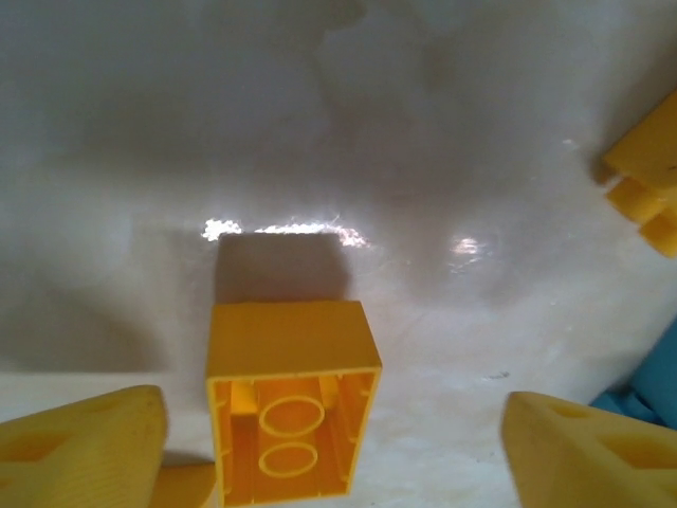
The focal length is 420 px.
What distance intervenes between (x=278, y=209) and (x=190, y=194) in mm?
16

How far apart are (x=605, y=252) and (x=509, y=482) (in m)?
0.116

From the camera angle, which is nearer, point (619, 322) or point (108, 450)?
point (108, 450)

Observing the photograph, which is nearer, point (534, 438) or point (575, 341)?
point (534, 438)

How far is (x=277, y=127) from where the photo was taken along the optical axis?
0.235 ft

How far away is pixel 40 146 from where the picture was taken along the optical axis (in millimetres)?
67

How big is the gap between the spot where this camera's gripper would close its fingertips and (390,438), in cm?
5.2

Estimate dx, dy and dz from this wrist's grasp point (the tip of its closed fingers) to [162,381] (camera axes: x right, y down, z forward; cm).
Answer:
(-4.3, -0.4, 0.9)

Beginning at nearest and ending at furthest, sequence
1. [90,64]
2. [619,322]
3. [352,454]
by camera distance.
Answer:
[90,64] → [352,454] → [619,322]

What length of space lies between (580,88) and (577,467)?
0.066 meters

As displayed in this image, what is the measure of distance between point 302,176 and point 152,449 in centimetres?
6.7

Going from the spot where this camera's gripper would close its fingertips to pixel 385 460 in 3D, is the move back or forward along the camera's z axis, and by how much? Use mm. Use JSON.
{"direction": "forward", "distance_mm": 49}

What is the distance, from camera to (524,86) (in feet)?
0.244

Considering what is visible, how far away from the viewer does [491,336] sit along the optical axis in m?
0.114

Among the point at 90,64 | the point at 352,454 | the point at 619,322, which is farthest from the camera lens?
the point at 619,322

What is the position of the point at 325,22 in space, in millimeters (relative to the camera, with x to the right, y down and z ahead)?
(-1, -36, 64)

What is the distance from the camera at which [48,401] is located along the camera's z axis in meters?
0.100

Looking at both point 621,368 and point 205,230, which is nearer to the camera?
point 205,230

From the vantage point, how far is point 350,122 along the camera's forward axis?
7.3 centimetres

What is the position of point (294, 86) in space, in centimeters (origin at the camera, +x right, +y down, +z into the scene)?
(-0.6, -2.8, 6.8)

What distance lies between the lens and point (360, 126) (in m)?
0.074

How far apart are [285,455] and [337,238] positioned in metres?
0.052

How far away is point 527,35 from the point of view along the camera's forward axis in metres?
0.069

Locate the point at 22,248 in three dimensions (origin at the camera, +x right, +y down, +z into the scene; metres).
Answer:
(-0.057, -0.002, 0.076)

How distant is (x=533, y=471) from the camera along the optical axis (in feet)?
0.266

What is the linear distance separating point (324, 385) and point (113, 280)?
5.2cm

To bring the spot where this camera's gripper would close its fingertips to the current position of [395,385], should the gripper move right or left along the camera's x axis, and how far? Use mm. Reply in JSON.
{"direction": "right", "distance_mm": 17}
